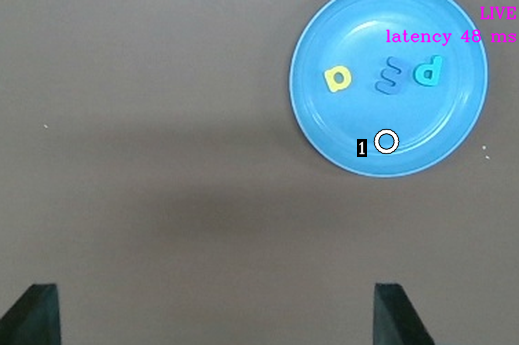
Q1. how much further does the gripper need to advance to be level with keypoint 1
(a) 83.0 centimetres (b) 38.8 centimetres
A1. (b)

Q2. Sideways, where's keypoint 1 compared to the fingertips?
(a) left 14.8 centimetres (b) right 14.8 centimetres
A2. (b)

